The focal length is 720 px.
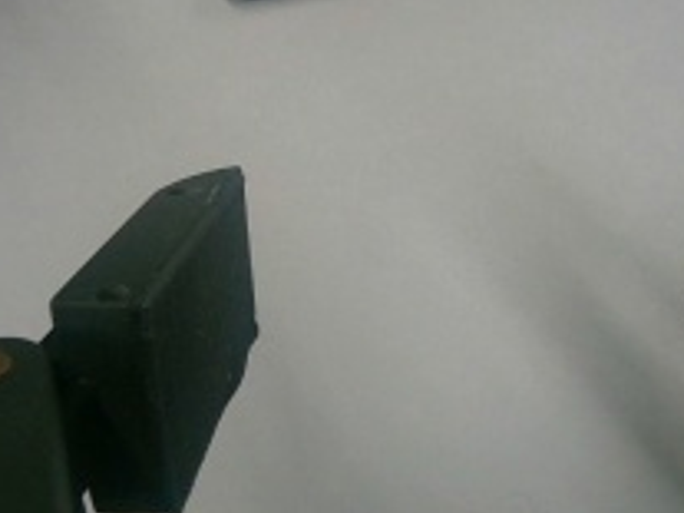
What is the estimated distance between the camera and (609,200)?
6.08 inches

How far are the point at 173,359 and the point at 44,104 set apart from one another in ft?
0.629

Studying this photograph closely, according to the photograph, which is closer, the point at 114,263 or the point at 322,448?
the point at 114,263

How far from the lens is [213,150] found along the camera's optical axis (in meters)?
0.207

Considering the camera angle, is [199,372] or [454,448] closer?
[199,372]

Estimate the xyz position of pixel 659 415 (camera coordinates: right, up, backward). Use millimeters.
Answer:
(61, -31, -134)

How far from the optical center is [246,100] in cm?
20.9

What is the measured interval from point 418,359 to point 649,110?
78mm

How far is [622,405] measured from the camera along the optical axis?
0.137 meters

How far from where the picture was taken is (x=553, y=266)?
6.06 inches

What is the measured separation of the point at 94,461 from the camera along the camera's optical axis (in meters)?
0.079

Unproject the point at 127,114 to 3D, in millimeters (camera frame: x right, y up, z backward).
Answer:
(-65, 44, -226)

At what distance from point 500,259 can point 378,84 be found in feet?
0.207

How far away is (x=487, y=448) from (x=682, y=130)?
3.24 inches

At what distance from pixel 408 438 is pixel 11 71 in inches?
7.61

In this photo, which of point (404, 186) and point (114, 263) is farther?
point (404, 186)

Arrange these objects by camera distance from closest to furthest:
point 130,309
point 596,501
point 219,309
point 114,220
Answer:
point 130,309
point 219,309
point 596,501
point 114,220

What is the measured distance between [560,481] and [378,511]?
0.038 meters

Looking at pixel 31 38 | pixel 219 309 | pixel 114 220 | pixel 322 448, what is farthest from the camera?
pixel 31 38

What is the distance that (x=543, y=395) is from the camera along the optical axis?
0.144 m

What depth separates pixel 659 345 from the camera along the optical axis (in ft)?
0.455

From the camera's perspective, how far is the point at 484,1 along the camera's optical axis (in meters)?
0.190

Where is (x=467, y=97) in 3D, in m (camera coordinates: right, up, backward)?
(0.032, 0.040, -0.180)
